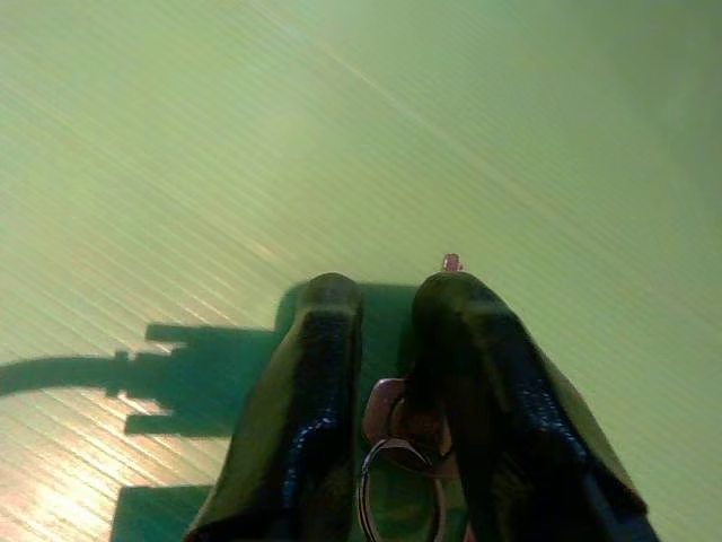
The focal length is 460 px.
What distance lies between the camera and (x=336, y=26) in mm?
137

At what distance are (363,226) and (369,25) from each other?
66 millimetres

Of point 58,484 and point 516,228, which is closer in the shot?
point 58,484

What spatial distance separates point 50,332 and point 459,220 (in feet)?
0.339

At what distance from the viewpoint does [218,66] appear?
0.410 feet

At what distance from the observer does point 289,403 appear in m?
0.062

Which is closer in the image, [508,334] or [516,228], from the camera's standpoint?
[508,334]

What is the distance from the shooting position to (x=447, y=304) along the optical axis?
0.093 meters

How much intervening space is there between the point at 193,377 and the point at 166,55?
8.5 centimetres

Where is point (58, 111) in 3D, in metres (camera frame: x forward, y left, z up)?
(0.111, 0.074, 0.038)

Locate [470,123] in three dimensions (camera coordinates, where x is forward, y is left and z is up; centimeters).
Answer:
(13.9, -3.4, 4.3)

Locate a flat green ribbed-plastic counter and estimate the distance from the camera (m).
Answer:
[474, 112], 0.141 m

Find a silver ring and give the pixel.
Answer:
(396,474)

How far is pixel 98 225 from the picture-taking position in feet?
0.348

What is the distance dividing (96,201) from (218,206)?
0.091 feet

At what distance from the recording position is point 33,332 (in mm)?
96

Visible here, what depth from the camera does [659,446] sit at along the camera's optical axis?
0.122 m

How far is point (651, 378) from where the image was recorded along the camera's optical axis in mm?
129

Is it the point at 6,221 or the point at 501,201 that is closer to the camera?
the point at 6,221
